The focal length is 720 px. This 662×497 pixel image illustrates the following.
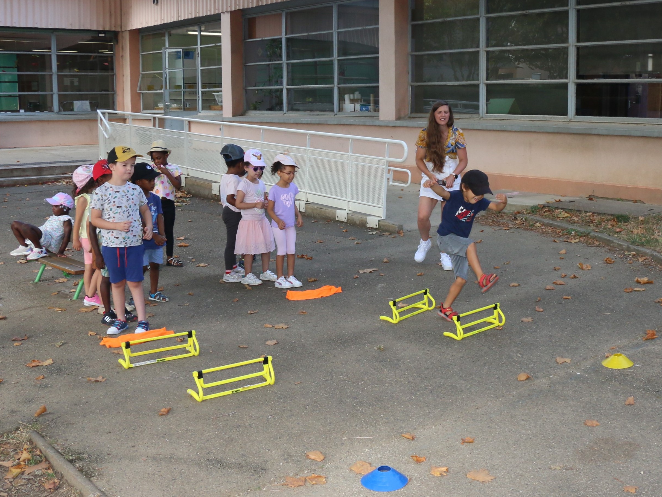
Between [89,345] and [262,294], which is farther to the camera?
[262,294]

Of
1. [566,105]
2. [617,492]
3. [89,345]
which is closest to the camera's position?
[617,492]

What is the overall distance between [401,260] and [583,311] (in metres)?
2.72

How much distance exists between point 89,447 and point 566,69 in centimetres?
1105

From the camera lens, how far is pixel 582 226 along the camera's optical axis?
10.0m

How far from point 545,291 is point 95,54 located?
73.2 feet

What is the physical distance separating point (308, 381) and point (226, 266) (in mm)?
3274

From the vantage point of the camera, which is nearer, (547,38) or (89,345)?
(89,345)

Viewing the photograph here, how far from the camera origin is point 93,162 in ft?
61.8

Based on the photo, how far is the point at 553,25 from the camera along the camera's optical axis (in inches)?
507

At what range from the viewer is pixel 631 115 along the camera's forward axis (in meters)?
11.9

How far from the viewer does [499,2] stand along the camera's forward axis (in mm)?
13603

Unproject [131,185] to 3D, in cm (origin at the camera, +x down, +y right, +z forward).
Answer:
(-55, -175, 631)

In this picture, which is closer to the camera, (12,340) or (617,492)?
(617,492)

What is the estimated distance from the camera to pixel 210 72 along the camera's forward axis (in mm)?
21389

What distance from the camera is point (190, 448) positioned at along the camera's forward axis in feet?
14.2

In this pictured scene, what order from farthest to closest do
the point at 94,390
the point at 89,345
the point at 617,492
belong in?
1. the point at 89,345
2. the point at 94,390
3. the point at 617,492

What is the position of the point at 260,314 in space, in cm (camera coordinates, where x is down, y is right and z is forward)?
(65, -70, 709)

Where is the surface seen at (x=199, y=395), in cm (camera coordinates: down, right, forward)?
(102, -91, 497)

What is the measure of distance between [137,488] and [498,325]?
365 centimetres

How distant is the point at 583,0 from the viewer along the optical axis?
12362 millimetres

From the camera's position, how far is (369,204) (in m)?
11.2

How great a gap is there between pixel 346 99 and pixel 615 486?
1401 cm
